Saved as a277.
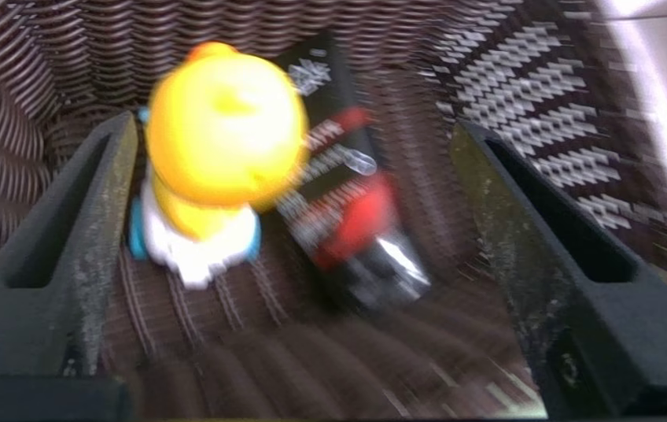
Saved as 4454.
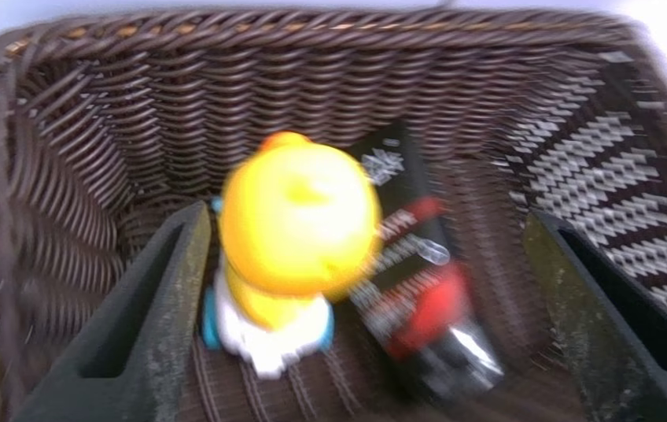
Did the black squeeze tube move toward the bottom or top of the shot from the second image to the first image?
top
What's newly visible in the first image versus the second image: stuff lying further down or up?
down
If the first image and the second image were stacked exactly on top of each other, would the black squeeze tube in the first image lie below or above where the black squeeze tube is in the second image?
above
